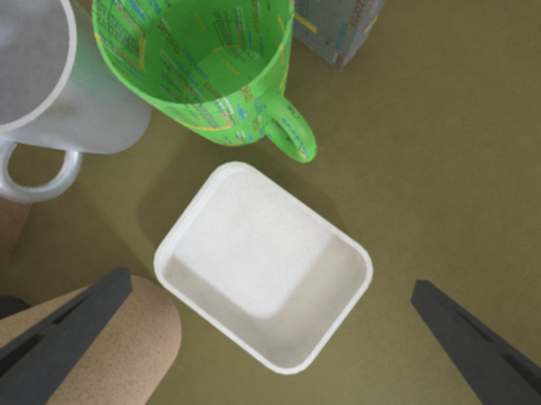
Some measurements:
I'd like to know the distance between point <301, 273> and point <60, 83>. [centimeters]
17.7
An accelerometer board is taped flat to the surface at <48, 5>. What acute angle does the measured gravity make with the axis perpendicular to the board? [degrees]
86
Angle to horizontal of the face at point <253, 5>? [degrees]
86
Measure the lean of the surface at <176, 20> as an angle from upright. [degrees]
4
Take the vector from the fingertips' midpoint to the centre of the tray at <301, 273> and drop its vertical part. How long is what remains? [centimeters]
1.8
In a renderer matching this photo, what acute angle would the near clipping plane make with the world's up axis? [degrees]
87
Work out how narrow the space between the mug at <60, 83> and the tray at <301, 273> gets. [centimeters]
6.7
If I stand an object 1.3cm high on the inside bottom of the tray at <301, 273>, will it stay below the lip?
Yes.
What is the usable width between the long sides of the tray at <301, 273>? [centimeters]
9.5
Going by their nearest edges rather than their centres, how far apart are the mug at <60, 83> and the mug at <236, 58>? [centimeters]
1.7
